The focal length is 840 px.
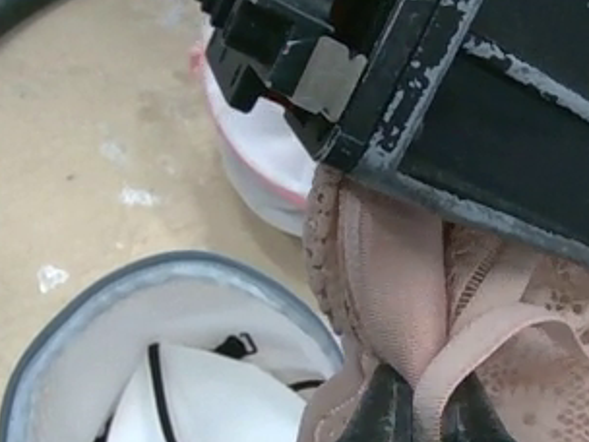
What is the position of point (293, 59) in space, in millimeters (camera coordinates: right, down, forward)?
(0, -20, 106)

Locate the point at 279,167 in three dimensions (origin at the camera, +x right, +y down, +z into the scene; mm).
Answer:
(-6, -27, 448)

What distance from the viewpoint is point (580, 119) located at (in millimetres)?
127

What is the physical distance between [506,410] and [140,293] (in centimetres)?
25.1

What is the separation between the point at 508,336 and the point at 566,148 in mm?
31

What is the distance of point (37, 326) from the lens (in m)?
0.49

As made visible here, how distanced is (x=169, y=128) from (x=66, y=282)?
12.0 cm

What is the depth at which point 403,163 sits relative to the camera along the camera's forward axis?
0.12 metres

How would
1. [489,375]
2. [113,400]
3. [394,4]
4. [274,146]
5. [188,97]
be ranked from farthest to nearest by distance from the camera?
1. [188,97]
2. [274,146]
3. [113,400]
4. [489,375]
5. [394,4]

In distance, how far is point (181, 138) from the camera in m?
0.56

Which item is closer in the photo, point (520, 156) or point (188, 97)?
point (520, 156)

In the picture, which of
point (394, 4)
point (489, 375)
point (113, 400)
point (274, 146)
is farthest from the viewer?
point (274, 146)

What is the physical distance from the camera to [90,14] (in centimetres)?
60.2

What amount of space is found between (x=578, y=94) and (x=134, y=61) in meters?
0.49

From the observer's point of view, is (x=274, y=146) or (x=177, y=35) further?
(x=177, y=35)

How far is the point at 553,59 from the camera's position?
4.85 inches

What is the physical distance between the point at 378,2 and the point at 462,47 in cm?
1.3

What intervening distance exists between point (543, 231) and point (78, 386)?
0.941ft

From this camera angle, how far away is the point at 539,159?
12.7 cm

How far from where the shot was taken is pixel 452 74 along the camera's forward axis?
11.8 cm

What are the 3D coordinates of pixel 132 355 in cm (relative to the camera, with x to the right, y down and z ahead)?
(-7.2, 6.2, 39.8)

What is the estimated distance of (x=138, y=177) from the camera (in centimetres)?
54.1

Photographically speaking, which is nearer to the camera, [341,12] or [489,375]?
[341,12]
